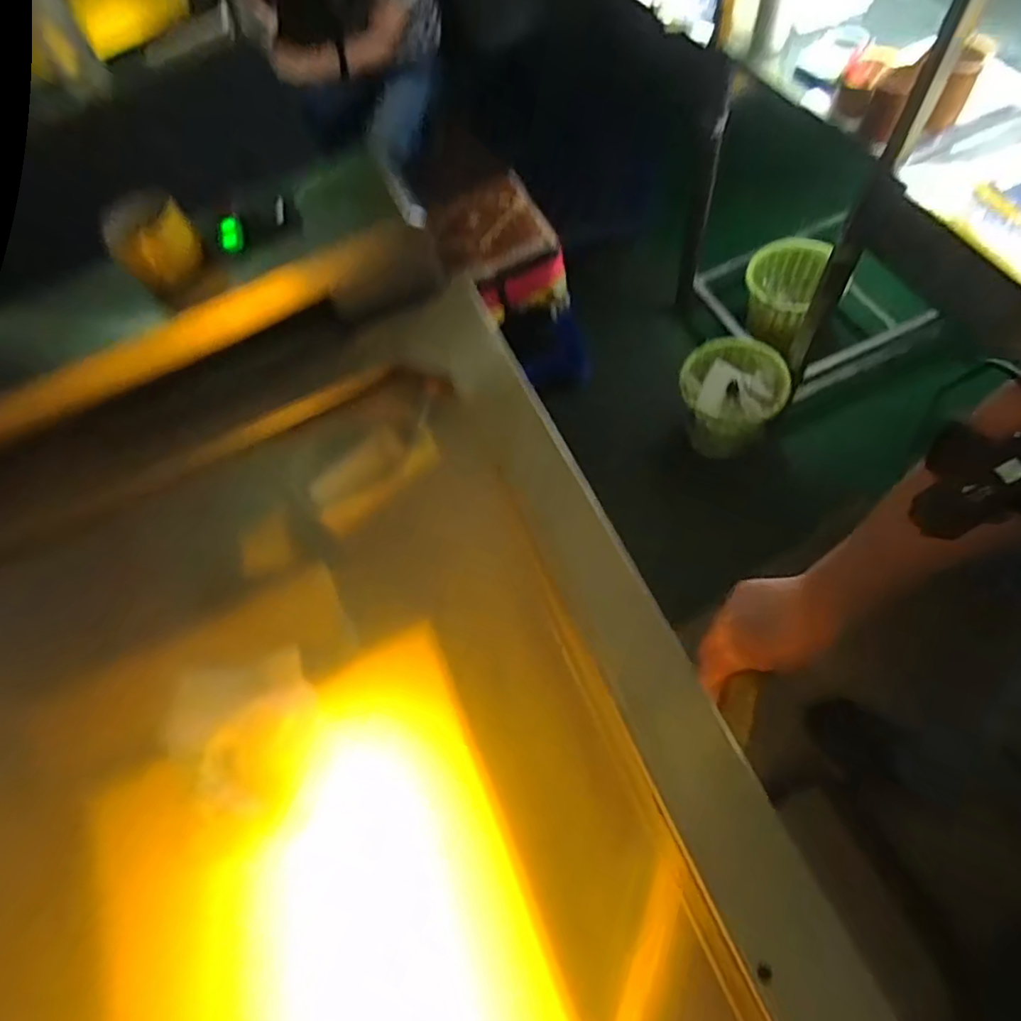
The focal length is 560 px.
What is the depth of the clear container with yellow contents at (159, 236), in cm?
61.8
